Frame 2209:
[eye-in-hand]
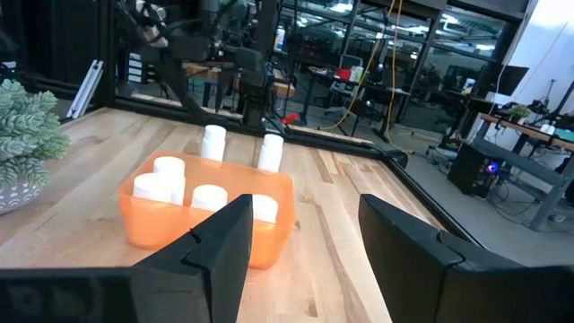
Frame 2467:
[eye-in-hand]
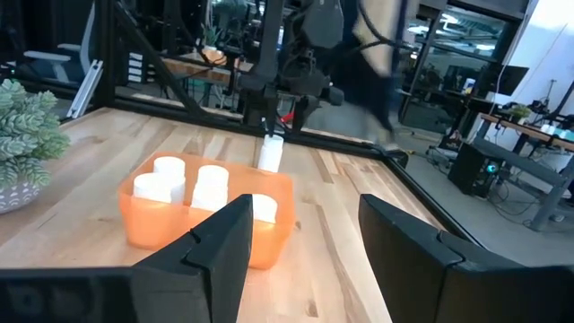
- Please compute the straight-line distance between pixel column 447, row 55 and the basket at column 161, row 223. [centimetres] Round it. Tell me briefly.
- Best guess: 455 centimetres.
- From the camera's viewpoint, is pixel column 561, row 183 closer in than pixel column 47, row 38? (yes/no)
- No
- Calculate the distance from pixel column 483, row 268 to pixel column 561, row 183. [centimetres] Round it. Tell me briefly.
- It comes to 324 centimetres.
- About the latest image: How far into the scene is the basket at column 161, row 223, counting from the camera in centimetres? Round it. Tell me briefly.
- I'd estimate 30 centimetres.
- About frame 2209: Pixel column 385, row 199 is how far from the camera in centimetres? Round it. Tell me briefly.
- The camera is 58 centimetres from pixel column 385, row 199.
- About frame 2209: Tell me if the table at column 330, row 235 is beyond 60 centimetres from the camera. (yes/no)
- No
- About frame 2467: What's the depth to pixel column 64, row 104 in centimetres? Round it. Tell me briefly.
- Close to 66 centimetres.
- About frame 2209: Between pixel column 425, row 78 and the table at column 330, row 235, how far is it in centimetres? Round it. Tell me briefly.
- About 424 centimetres.
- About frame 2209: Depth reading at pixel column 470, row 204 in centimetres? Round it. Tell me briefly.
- That's 270 centimetres.
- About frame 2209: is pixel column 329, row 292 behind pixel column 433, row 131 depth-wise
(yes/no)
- No
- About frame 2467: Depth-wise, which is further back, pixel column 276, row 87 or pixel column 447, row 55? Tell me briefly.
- Looks like pixel column 447, row 55.
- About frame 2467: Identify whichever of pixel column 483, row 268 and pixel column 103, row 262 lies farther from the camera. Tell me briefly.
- pixel column 103, row 262
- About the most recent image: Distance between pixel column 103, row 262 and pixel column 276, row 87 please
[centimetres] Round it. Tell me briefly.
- ~34 centimetres
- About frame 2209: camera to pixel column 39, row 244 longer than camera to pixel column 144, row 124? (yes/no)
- No
